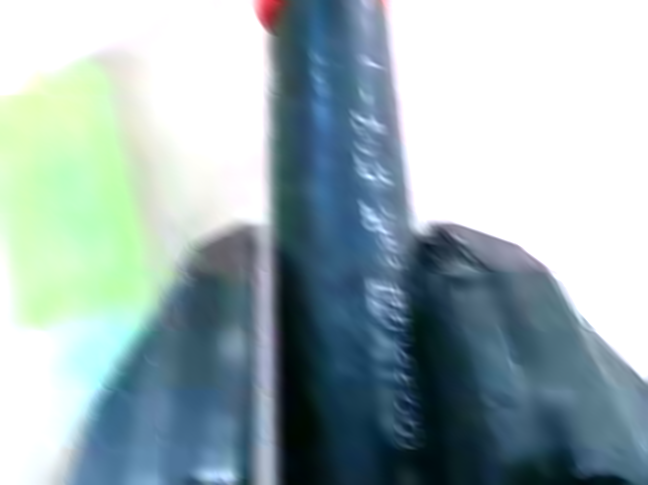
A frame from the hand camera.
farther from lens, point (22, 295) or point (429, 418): Point (22, 295)
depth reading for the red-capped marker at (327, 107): 0.093 meters
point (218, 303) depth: 0.075 meters
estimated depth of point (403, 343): 0.079 meters
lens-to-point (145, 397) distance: 0.065 meters
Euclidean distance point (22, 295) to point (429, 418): 0.064 meters
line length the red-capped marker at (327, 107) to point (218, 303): 0.031 meters
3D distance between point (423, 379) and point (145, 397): 0.029 meters
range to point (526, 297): 0.073 meters
